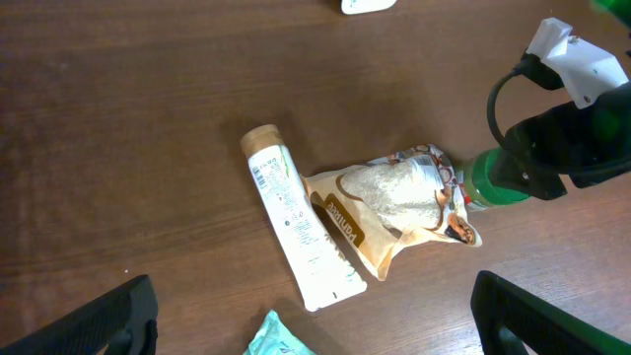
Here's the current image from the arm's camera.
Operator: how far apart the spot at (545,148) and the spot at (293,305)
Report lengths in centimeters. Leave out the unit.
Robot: 29.5
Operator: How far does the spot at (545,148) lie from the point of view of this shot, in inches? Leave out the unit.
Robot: 10.3
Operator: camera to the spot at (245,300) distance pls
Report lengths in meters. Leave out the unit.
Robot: 0.362
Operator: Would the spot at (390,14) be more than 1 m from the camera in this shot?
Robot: no
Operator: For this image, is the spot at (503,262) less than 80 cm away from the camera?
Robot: yes
